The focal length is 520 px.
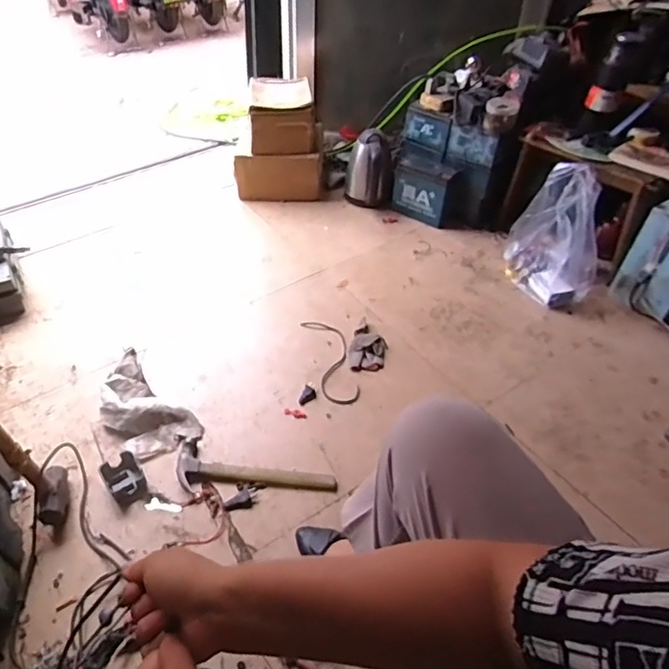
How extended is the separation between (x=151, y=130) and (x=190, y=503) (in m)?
2.002

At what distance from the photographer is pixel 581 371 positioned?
1.310 m

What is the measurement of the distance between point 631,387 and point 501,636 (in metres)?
1.120

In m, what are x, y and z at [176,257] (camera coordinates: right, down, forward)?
(-0.499, -0.241, 1.584)

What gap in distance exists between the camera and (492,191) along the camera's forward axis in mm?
1645

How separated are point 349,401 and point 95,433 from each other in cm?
57.3

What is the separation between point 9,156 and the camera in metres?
2.113

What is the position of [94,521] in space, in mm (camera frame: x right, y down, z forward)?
(-464, 360, 945)

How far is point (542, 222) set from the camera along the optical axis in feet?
4.789

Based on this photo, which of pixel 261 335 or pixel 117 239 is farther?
pixel 117 239

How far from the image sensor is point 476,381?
128.4 cm

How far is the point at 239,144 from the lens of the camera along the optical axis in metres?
1.865

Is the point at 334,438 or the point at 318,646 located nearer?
the point at 318,646

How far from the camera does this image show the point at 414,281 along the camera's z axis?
1.530 m

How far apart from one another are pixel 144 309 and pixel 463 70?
1.229 meters

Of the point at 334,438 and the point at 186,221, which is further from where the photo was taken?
the point at 186,221

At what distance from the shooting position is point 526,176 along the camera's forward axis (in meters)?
1.571

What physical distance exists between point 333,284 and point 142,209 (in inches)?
31.96

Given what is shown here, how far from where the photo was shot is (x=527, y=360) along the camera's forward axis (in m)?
1.326

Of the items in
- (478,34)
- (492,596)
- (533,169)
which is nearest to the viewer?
(492,596)

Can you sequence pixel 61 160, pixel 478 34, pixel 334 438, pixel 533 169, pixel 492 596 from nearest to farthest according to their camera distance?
1. pixel 492 596
2. pixel 334 438
3. pixel 533 169
4. pixel 478 34
5. pixel 61 160

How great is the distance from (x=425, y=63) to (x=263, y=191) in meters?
0.689

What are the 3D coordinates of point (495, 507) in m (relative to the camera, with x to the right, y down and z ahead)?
(0.156, 0.171, 0.523)
